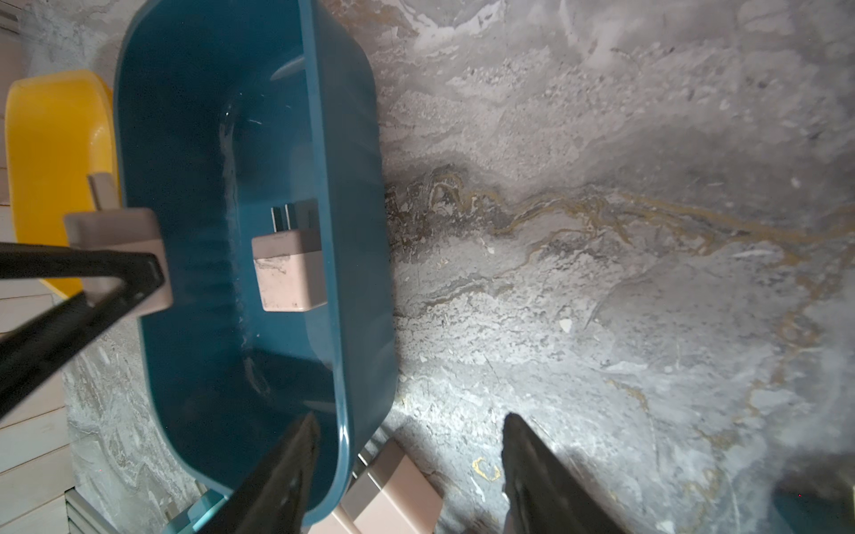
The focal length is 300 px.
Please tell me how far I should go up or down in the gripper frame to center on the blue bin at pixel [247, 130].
up: 72 mm
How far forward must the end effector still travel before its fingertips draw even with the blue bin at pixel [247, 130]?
167 mm
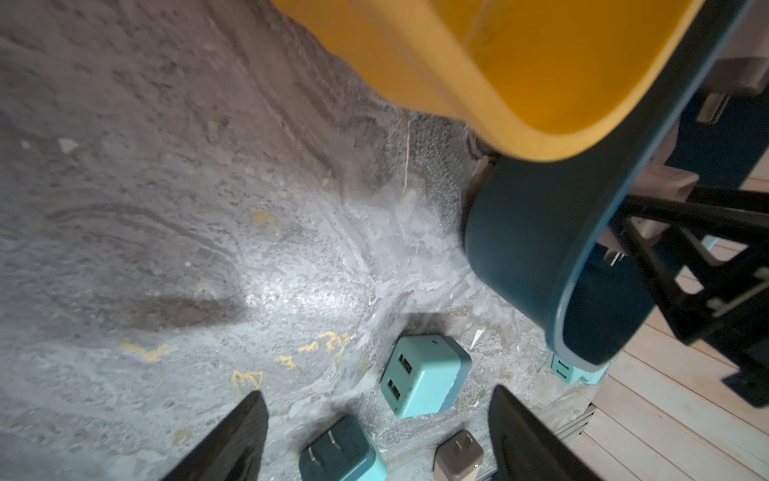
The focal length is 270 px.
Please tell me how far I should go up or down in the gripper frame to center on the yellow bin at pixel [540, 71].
up: 96 mm
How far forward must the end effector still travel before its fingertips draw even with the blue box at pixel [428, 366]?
44 mm
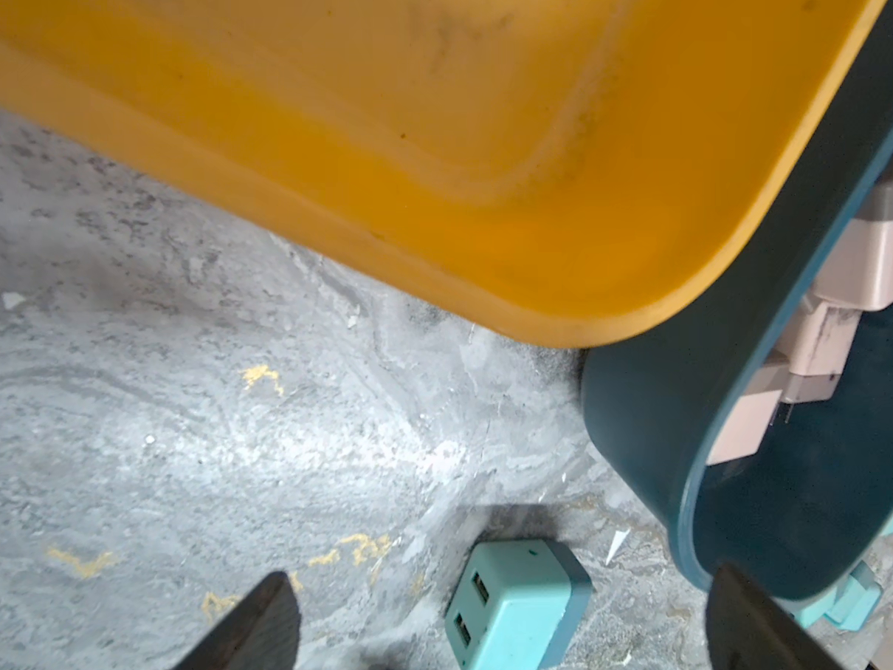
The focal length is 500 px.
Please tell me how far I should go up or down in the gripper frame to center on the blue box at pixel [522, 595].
down: 81 mm
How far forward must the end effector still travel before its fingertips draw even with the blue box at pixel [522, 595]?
54 mm
